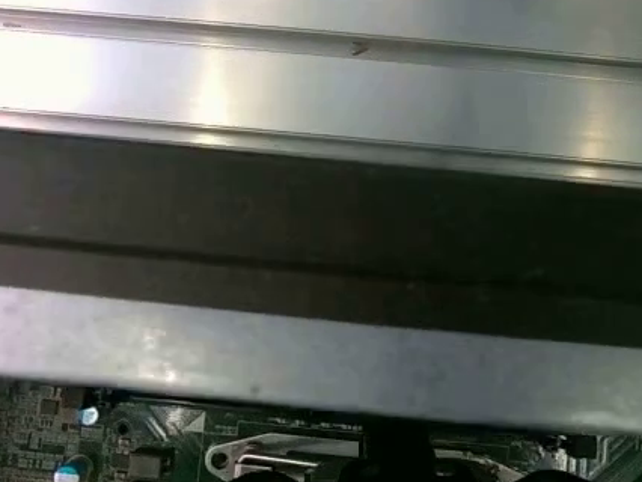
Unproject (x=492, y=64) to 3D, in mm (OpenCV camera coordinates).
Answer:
(66, -68, 222)

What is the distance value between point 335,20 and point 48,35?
11.0 centimetres

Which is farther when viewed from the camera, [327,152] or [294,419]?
[327,152]

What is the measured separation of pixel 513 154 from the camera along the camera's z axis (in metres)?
0.219

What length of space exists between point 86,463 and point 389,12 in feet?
0.616

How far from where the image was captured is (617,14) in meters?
0.217

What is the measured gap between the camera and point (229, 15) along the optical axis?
0.226 m

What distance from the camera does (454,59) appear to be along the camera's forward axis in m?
0.223

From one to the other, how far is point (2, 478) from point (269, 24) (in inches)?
7.03

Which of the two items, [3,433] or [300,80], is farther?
[300,80]

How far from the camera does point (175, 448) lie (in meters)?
0.195

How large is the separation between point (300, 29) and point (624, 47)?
4.88 inches

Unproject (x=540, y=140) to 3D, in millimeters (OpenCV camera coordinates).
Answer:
(82, -38, 218)

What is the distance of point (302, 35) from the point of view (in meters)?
0.227

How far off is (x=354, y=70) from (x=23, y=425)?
16.6 centimetres

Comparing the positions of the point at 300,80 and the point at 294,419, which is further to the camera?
the point at 300,80

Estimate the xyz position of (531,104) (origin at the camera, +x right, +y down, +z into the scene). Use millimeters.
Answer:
(80, -52, 219)

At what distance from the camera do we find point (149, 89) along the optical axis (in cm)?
22.7

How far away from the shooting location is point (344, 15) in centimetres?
22.4

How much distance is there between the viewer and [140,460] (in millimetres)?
192

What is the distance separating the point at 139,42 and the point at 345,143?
88 millimetres
